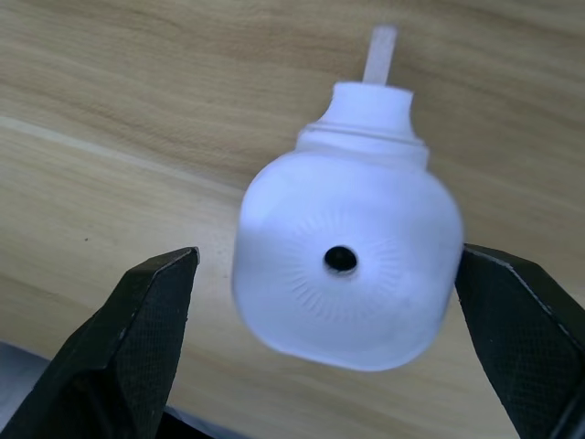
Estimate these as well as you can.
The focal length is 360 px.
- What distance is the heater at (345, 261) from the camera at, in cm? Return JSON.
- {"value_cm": 8.5}
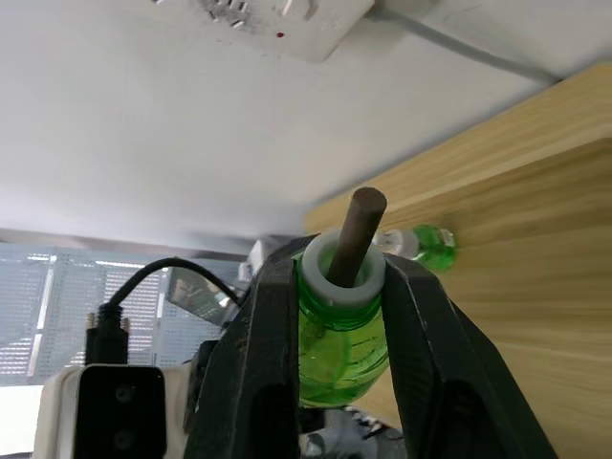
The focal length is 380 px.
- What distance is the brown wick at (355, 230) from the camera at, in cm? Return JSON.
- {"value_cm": 8.0}
